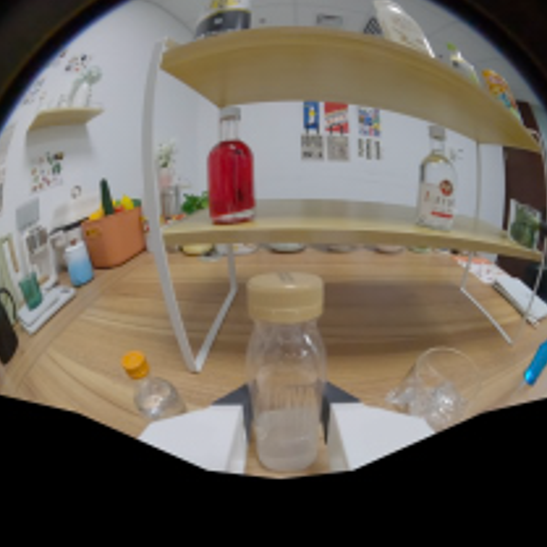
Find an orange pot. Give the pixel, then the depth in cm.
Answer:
(113, 236), 51.5 cm

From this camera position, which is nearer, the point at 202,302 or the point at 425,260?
the point at 202,302

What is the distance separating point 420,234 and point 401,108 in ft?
0.81

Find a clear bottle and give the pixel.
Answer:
(286, 378)

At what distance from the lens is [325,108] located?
1.54 metres

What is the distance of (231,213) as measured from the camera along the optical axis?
0.17 meters

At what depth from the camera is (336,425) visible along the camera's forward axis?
2.98 inches

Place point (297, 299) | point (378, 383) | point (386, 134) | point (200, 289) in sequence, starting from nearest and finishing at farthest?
point (297, 299)
point (378, 383)
point (200, 289)
point (386, 134)

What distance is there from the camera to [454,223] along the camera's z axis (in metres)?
0.20

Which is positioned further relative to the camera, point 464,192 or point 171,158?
point 464,192

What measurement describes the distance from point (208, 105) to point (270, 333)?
2256mm

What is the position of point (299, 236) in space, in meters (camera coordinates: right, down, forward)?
(0.018, -0.026, 0.158)

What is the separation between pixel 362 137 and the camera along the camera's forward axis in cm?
161.2

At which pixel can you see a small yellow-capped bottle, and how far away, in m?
[147,386], 0.128 m

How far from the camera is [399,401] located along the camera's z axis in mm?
136

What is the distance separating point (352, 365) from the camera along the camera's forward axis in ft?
0.77

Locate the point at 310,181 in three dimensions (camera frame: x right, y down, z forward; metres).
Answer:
(0.311, -0.789, 1.841)

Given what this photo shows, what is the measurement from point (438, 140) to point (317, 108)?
1.93 meters

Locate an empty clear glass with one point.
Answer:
[438,383]

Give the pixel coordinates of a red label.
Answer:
(443,187)

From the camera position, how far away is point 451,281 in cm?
40.6

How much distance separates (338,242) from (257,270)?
343 millimetres

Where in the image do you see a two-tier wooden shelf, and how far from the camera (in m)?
(315, 226), 0.158 m
